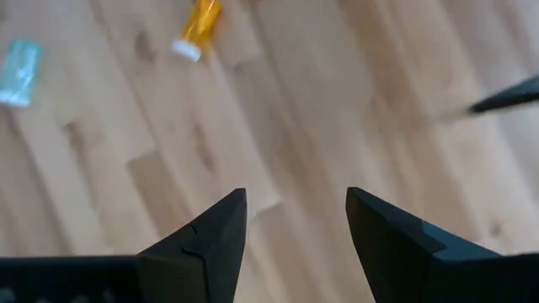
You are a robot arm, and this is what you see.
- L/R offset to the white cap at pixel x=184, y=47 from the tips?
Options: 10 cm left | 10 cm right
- 10 cm left
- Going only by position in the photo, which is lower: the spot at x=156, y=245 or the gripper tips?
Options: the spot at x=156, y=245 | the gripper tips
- the spot at x=156, y=245
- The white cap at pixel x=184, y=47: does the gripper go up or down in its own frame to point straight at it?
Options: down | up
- up
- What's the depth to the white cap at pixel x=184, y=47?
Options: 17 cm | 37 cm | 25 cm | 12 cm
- 25 cm
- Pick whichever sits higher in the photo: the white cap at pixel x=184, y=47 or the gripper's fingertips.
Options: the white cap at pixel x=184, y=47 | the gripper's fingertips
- the white cap at pixel x=184, y=47
